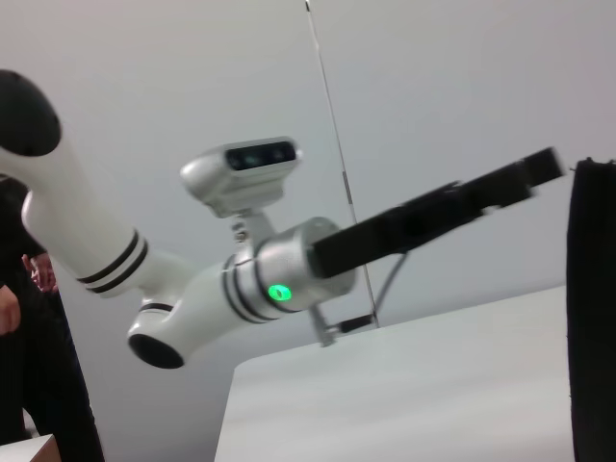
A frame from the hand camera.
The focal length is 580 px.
> Distance from the surface at [544, 391] to the surface at [115, 163]? Reply in plain English.
The distance is about 599 mm.
> So how far away from us is the surface at [132, 129] in this picture? Reply in plain English.
I'd say 790 mm.
> Give an estimate of the distance between the surface at [132, 129] and the surface at [159, 88]. Reply in plain English.
Best guess: 67 mm.
> Find the real distance, not the image one, between the surface at [553, 319] and the surface at [149, 211]. Reply in plain English.
That's roughly 557 mm.
> Depth reading at the surface at [472, 345]? Reply in plain English.
I'd say 730 mm.
> Estimate how far from the lens the surface at [159, 88] is. Reply in plain English.
Somewhere near 781 mm.
> How far away does the surface at [149, 211] sit from the point where this was shot? Reply in plain English.
I'd say 811 mm.
